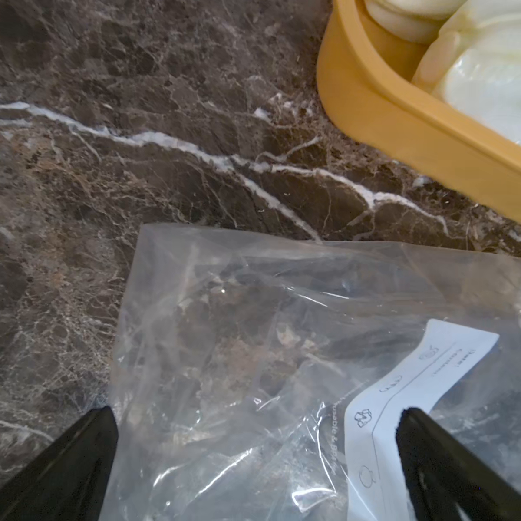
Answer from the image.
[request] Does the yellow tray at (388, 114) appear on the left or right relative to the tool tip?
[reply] right
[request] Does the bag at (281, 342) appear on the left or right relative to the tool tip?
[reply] right
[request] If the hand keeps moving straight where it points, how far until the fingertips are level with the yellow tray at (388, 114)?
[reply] 9.5 cm
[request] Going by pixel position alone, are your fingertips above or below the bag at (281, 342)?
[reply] below
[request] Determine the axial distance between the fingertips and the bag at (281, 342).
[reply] 8.0 cm
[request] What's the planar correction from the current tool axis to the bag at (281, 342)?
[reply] 1.8 cm to the right / 3.9 cm down
